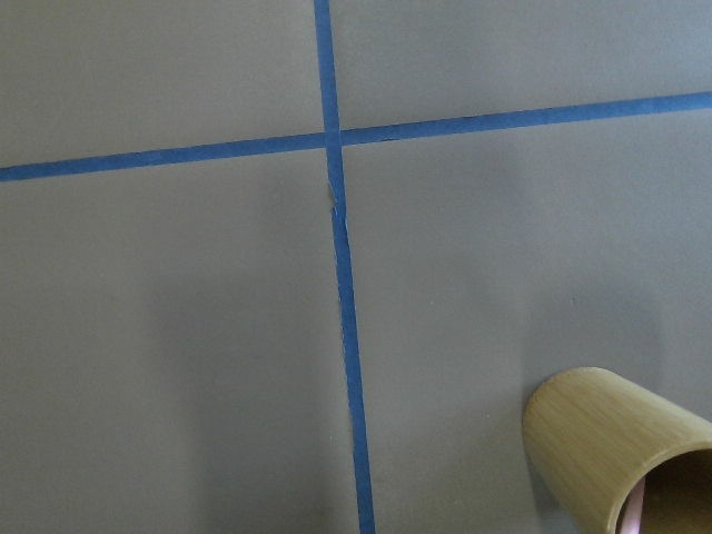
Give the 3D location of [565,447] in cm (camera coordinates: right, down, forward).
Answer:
(10.4, 9.1, 25.8)

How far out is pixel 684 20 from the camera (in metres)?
0.32

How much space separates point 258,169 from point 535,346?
0.21 meters

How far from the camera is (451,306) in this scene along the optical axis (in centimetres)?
33.2

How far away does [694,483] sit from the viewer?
257 mm

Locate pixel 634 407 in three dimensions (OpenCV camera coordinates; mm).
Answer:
(131, 67, 243)

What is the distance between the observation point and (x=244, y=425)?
0.34m

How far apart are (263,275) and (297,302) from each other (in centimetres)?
2.9

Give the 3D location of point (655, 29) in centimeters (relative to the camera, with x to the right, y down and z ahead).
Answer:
(18.9, -14.9, 32.4)

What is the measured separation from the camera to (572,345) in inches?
12.93

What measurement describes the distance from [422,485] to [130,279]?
0.23 metres

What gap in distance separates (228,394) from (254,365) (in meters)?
0.03

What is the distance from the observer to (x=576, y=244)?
0.33 m

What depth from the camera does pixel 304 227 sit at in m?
0.34

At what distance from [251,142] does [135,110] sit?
0.268 feet

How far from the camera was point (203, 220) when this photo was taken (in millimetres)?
340

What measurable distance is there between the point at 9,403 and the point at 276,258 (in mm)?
208

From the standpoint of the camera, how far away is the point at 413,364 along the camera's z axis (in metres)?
0.33
